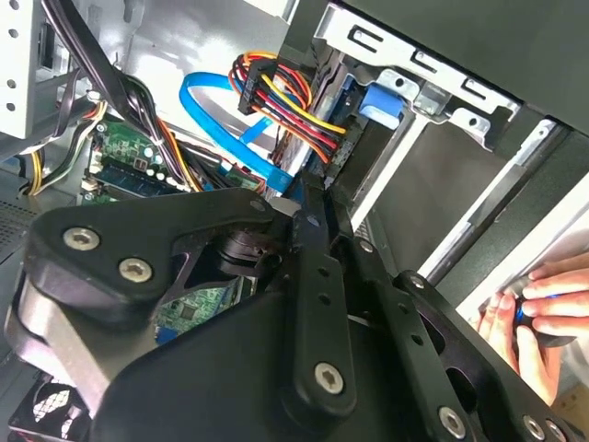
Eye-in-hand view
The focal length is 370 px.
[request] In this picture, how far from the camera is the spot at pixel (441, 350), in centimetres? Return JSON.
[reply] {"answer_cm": 10.6}
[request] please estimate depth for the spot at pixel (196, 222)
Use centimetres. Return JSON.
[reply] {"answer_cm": 9.0}
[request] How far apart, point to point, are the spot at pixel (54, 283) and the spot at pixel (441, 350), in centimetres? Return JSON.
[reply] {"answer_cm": 9.9}
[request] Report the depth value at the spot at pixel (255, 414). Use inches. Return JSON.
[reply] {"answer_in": 2.3}
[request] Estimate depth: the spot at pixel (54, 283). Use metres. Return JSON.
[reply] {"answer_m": 0.063}
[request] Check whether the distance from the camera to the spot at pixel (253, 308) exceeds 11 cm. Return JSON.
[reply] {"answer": false}
